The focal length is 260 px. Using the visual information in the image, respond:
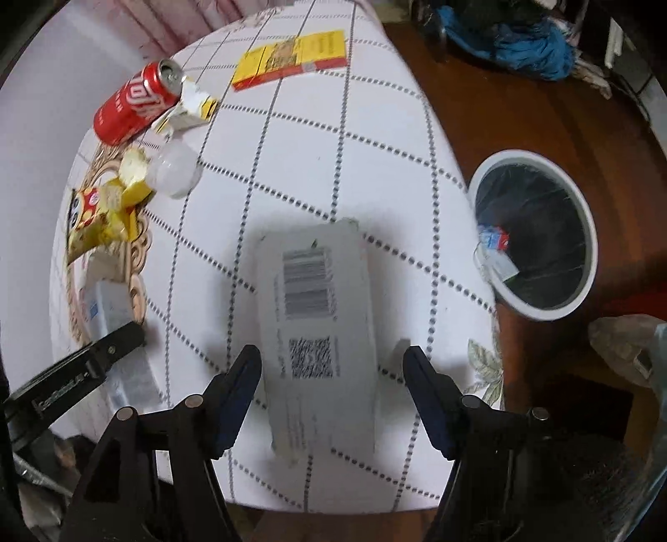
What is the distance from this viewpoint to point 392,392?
12.4cm

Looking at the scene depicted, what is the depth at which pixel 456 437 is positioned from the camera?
0.06 meters

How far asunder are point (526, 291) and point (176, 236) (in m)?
0.52

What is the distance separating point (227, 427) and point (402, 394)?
0.291 feet

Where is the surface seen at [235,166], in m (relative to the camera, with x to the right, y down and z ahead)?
(-0.067, -0.082, 0.159)

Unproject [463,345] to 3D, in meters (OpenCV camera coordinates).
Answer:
(0.069, 0.032, 0.119)

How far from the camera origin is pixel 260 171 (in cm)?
15.4

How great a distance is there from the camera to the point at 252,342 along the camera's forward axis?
0.14 metres

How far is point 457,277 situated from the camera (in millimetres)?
123

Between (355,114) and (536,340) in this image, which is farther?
(536,340)

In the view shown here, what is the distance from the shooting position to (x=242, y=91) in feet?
0.56

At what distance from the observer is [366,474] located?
121 mm

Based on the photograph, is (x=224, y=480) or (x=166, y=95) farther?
(x=166, y=95)

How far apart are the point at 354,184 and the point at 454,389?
116 millimetres

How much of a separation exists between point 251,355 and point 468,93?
3.021 feet

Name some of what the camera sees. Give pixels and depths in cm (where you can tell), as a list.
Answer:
- white barcode carton (316, 316)
- white-rimmed trash bin (520, 156): 27.6 cm

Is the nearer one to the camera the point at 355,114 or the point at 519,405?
the point at 355,114

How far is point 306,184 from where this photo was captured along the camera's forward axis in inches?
5.74
